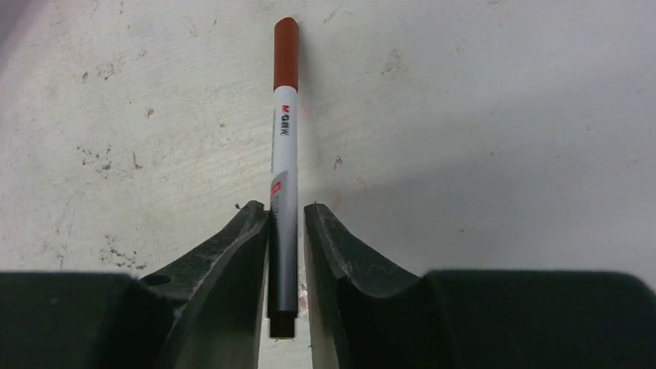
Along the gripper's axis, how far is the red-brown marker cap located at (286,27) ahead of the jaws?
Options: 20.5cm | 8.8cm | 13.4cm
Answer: 8.8cm
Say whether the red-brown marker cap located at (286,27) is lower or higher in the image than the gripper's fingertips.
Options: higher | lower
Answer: higher
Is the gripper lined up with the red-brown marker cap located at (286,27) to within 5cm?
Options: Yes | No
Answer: Yes
